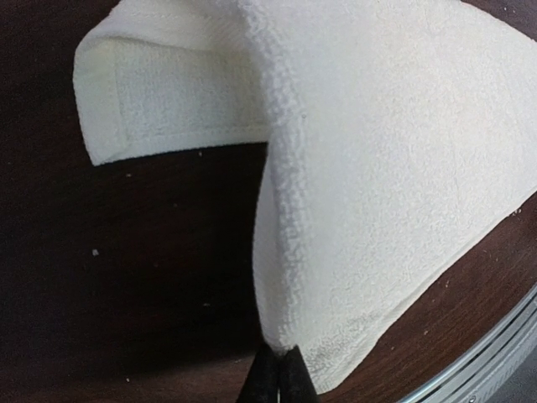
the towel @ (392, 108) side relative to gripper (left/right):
Right
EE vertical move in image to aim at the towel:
Up
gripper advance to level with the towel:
0.060 m
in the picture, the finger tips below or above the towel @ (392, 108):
Below
